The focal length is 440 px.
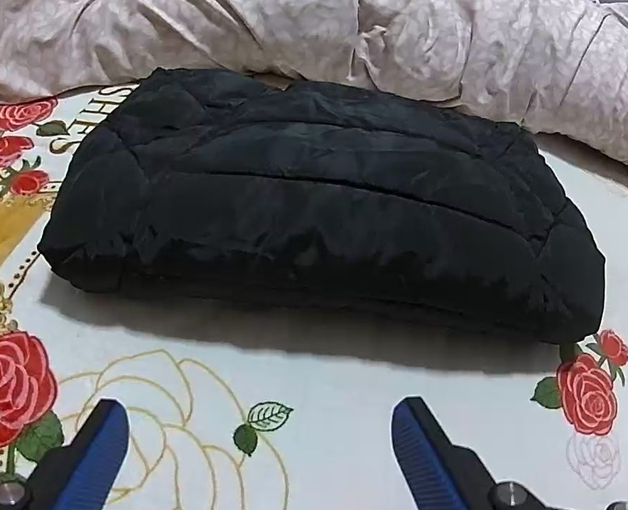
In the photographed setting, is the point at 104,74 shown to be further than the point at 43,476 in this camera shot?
Yes

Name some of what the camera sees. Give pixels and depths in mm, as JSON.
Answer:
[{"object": "long pinkish duvet", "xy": [300, 7], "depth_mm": 526}, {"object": "black quilted jacket", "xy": [322, 205], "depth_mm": 291}, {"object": "rose-patterned bed cover", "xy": [192, 440], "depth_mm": 260}]

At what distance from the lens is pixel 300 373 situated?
1.019 ft

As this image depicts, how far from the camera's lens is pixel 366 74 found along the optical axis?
0.598 m

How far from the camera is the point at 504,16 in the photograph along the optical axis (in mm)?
550

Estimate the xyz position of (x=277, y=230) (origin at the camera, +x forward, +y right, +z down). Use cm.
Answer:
(28.2, -2.4, -1.6)

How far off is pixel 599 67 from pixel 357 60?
0.399 m

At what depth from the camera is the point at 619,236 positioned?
0.527 meters

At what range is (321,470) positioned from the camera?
26.3 centimetres

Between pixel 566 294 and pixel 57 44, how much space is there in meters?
0.677

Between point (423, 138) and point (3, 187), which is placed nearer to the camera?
point (423, 138)

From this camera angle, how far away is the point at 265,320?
336 millimetres

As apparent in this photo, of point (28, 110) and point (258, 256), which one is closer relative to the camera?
point (258, 256)

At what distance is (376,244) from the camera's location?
0.288 m

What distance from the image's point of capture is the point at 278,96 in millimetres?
382

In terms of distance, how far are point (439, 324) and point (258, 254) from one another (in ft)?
0.488

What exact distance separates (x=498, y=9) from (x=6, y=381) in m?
0.755

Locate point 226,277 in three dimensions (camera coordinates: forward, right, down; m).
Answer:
(0.284, -0.057, 0.015)
